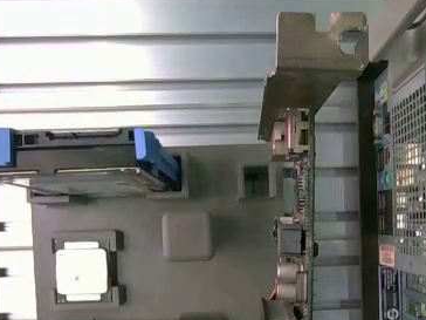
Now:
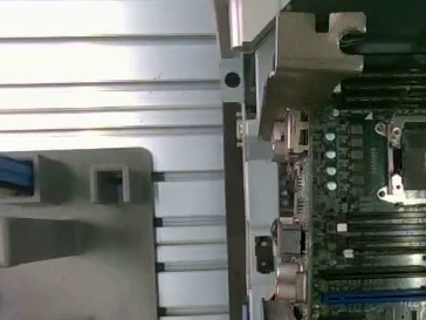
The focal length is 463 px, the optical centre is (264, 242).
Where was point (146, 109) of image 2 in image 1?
hidden
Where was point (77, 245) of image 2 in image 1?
[212, 241]
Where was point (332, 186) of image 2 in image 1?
out of view
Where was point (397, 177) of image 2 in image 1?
out of view
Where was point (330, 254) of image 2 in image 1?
out of view
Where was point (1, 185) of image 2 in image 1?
[165, 180]
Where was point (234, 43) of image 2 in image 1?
out of view
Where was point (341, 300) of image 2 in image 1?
out of view
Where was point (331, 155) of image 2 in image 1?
out of view
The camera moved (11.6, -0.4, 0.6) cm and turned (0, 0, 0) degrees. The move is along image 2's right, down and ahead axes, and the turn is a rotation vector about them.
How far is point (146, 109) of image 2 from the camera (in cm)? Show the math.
In image 1: hidden, so can't triangulate
Depth by eye ~ 40.5 cm
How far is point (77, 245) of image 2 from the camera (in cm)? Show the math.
In image 1: (212, 241)
Lens distortion: small
With the camera's turn undone = (212, 241) rotated by (0, 0, 0) degrees = (212, 241)
Parallax in x = 212 - 77 = 135 px
Pixels from centre = 212 - 264 = -52 px
Depth = (focal length * move right - pixels from centre * move ahead) / parallax = (463 * 11.6 - (-52) * 0.6) / 135 = (5370.8 - (-31.2)) / 135 = 5402 / 135 = 40.0 cm
